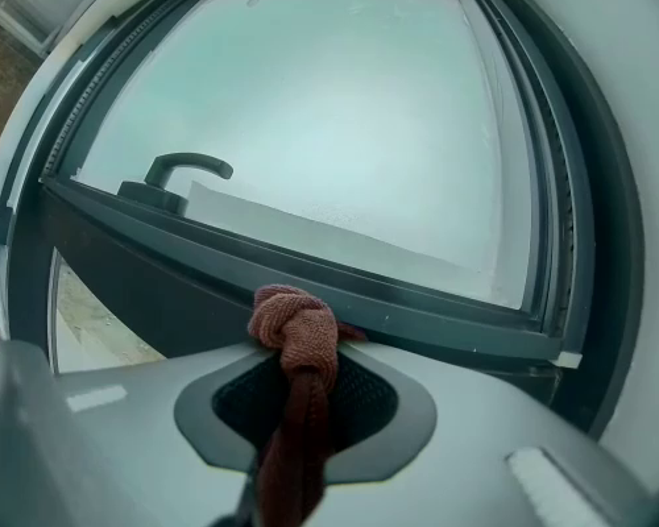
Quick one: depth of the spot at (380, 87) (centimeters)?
About 19.0 cm.
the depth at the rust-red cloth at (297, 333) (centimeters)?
About 8.6 cm.
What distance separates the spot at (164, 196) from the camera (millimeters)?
About 154 mm.
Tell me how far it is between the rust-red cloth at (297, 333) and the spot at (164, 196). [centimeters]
About 19.1 cm.
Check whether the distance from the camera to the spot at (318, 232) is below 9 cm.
No.
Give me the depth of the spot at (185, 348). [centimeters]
About 11.4 cm.
